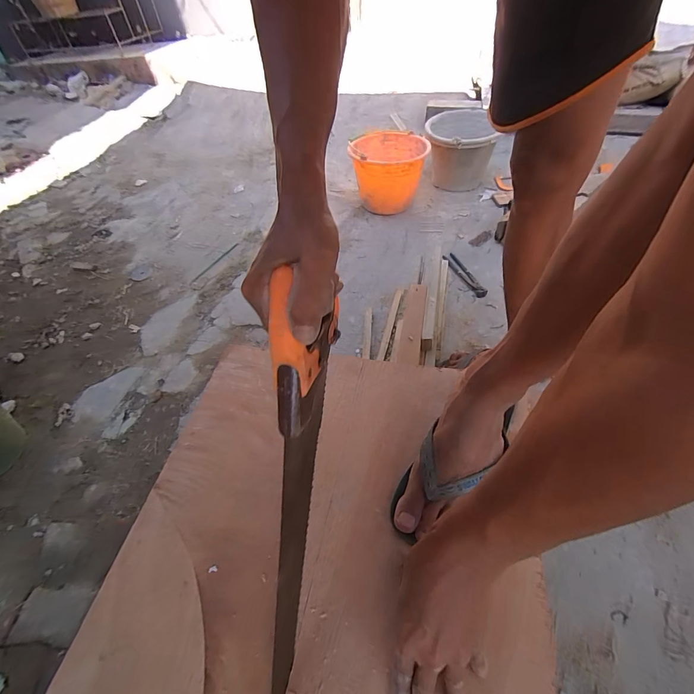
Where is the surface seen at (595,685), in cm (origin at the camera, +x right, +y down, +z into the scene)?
(35.8, 48.7, 50.4)

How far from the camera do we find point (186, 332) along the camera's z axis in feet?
3.47

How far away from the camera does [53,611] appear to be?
0.61 m

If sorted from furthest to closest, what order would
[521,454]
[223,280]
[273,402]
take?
[223,280] > [273,402] > [521,454]

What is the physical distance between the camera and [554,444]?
0.20 metres

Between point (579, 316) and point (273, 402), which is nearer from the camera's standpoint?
point (579, 316)

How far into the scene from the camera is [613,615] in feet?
1.82

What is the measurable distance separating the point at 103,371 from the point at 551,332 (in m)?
1.10

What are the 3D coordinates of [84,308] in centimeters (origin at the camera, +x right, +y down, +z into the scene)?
(-88.3, -12.9, 117.5)

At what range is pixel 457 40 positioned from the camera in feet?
6.28

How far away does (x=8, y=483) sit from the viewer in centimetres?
77.7

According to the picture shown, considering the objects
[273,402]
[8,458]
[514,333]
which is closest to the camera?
[514,333]

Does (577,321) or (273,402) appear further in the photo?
(273,402)

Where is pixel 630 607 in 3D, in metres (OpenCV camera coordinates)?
(0.452, 0.416, 0.559)

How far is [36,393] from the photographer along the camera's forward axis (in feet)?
3.08

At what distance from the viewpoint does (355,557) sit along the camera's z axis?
0.42 meters

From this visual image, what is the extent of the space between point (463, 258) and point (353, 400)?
79.0 centimetres

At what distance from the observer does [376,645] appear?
1.207ft

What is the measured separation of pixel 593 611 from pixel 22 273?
1.91 meters

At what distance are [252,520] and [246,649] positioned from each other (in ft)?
0.42

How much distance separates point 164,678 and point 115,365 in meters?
0.83

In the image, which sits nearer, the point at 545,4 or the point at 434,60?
the point at 545,4

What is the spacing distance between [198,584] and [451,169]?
58.35 inches
